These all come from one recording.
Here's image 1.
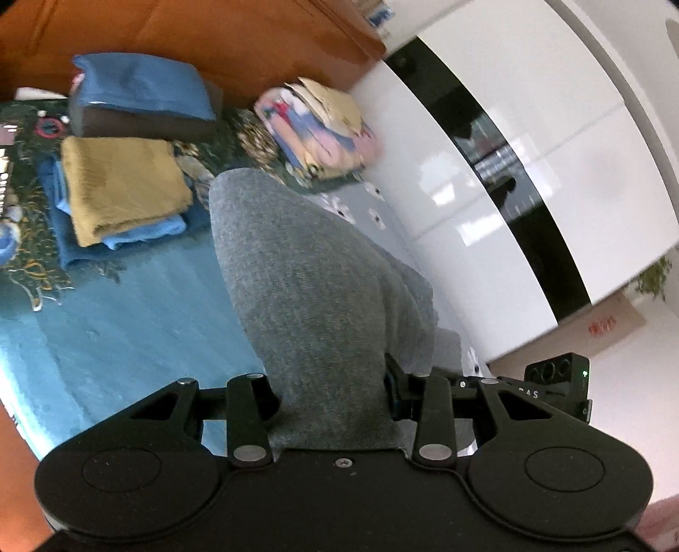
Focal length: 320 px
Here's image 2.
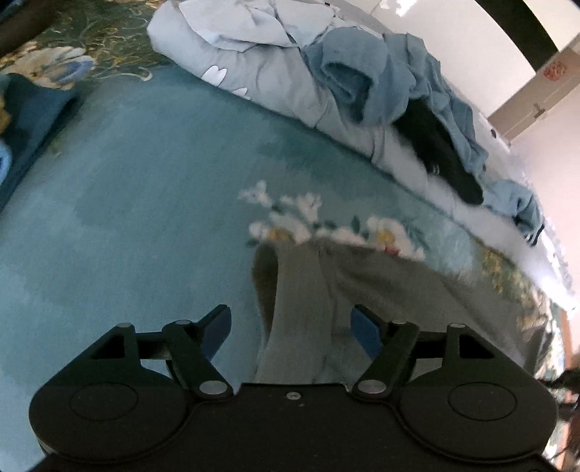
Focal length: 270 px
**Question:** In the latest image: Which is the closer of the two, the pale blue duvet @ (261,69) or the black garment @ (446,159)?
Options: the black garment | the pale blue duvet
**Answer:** the pale blue duvet

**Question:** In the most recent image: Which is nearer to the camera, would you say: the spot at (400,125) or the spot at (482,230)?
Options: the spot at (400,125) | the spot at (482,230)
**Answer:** the spot at (400,125)

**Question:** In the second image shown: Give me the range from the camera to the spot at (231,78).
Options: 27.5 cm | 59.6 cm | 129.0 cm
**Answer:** 27.5 cm

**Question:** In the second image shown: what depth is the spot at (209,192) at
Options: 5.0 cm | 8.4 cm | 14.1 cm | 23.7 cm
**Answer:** 23.7 cm

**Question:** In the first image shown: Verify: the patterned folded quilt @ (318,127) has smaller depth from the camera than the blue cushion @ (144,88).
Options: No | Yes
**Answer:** No

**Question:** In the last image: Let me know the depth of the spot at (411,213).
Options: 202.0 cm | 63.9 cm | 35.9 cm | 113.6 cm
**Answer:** 35.9 cm

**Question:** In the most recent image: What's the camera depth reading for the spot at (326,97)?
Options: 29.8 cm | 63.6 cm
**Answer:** 29.8 cm

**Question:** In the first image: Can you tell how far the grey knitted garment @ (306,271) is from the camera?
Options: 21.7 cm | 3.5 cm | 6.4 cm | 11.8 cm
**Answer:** 11.8 cm

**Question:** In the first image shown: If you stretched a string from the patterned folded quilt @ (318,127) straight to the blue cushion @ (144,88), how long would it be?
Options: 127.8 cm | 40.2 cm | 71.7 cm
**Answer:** 71.7 cm

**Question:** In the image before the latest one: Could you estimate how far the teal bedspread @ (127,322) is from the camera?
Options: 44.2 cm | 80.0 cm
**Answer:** 44.2 cm

